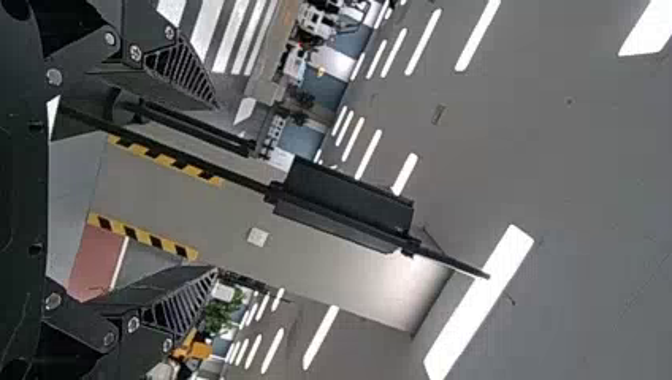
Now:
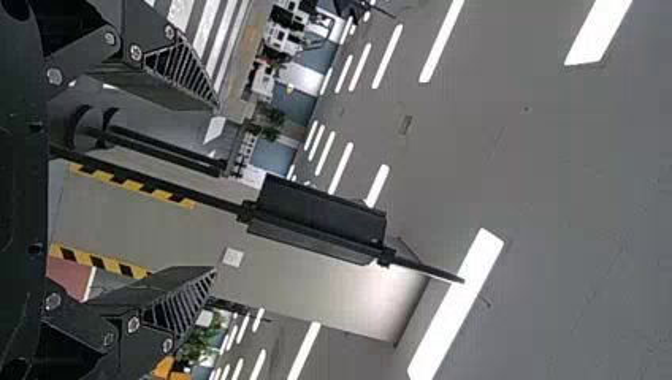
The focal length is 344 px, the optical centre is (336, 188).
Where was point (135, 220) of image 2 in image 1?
[166, 195]
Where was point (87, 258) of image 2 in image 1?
[122, 228]
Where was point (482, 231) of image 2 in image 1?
[512, 228]
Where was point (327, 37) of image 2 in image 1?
[361, 21]
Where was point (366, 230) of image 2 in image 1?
[393, 218]
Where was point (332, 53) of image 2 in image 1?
[365, 37]
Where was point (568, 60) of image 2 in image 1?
[622, 51]
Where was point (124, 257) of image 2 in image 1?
[154, 230]
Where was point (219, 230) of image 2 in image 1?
[245, 209]
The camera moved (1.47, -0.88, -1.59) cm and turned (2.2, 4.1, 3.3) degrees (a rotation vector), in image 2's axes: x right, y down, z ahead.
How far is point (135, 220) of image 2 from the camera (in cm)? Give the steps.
In image 1: (166, 195)
Lens distortion: small
With the camera's turn undone = (166, 195) rotated by (-2.2, -4.1, -3.3) degrees = (135, 220)
Parallax in x = 135 − 135 = 0 px, too small to triangulate
Depth ≈ 223.7 cm
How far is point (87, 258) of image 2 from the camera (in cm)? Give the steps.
In image 1: (122, 228)
Lens distortion: small
With the camera's turn undone = (122, 228) rotated by (-2.2, -4.1, -3.3) degrees = (88, 257)
Parallax in x = 88 − 87 = 1 px, too small to triangulate
Depth ≈ 227.0 cm
